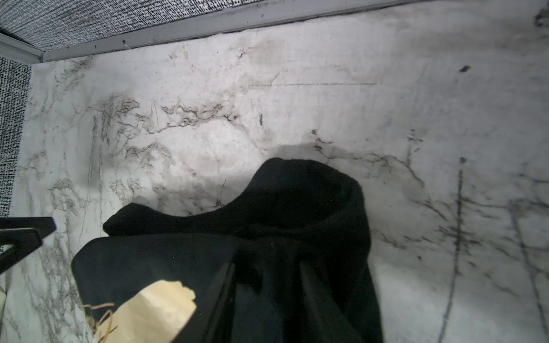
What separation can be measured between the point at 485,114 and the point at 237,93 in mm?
144

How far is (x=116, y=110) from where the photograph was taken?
23.3 centimetres

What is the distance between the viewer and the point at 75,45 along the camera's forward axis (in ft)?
1.092

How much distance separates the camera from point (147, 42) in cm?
21.7

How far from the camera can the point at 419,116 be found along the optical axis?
99mm

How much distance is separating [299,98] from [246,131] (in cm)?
4.5

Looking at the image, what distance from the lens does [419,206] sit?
0.318 feet

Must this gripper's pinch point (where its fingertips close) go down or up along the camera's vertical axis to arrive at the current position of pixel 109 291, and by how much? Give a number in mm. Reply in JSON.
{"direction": "down", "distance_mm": 32}

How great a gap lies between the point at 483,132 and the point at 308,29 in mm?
110

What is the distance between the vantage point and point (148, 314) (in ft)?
0.410

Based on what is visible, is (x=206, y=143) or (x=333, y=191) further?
(x=206, y=143)

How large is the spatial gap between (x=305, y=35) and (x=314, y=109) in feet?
0.161

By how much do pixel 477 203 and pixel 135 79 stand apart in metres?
0.301

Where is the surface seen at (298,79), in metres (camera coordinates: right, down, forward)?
(0.021, -0.055, 0.131)

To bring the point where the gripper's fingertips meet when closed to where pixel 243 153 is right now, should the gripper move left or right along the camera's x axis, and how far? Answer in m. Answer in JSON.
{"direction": "left", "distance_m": 0.019}

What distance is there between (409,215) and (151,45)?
0.906 feet

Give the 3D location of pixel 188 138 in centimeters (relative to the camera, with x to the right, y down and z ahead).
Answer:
(-7.2, -2.4, 17.4)

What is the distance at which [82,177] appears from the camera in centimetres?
26.2

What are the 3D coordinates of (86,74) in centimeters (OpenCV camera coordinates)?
(-26.3, -12.5, 27.7)

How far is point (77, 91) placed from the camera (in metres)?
0.286

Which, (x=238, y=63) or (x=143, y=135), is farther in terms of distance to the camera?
(x=143, y=135)

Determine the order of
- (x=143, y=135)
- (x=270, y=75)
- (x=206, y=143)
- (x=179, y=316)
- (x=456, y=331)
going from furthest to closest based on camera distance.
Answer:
(x=143, y=135) → (x=206, y=143) → (x=270, y=75) → (x=179, y=316) → (x=456, y=331)

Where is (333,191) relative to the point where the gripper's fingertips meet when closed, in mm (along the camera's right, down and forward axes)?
(37, -37, 16)

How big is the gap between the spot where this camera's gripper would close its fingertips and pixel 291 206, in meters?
0.040

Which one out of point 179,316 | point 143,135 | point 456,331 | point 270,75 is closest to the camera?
point 456,331

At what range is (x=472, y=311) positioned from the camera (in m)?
0.086

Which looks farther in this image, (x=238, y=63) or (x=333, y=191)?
(x=238, y=63)
